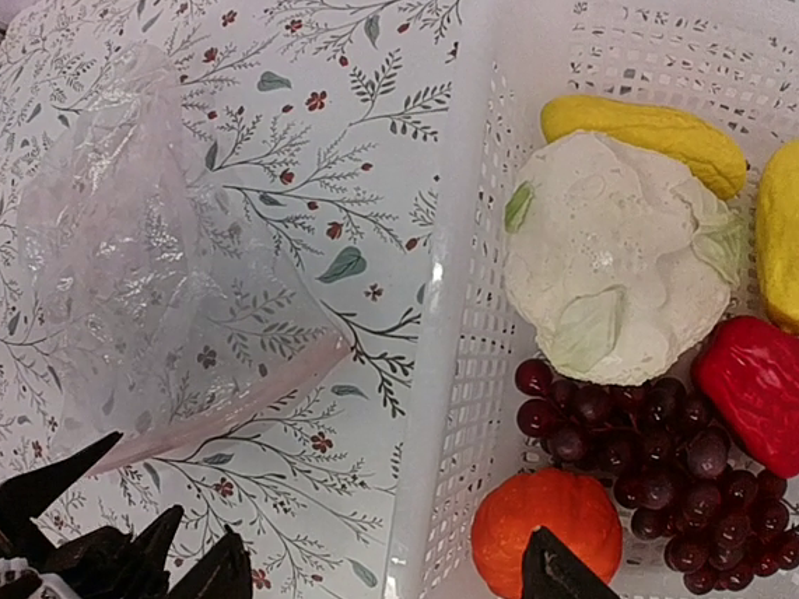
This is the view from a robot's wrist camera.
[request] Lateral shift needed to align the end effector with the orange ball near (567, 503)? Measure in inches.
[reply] Should be 3.3 inches to the right.
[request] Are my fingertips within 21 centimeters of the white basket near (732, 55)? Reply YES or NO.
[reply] NO
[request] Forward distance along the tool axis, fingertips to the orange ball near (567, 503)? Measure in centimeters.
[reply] Roughly 7.5 centimeters.
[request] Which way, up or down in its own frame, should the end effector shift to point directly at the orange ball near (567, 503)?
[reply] The gripper should go down.
